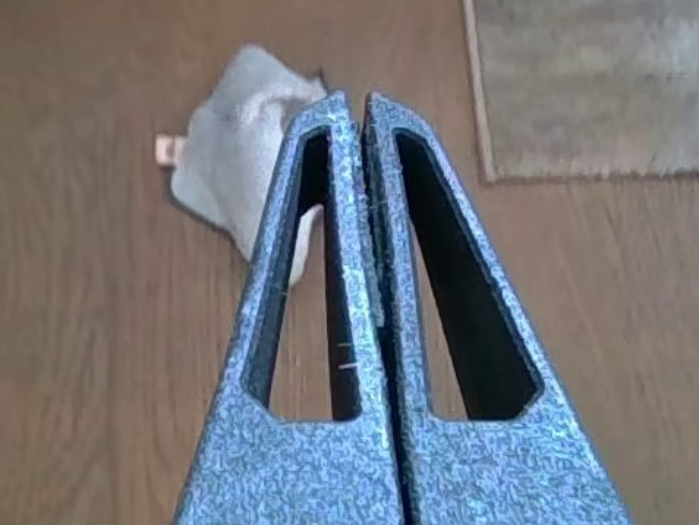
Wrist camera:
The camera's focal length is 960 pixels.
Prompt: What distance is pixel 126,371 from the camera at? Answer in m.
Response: 0.690m

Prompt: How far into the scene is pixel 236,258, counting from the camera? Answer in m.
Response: 0.709m

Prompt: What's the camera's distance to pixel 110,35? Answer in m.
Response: 0.742m

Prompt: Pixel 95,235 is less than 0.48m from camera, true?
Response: No

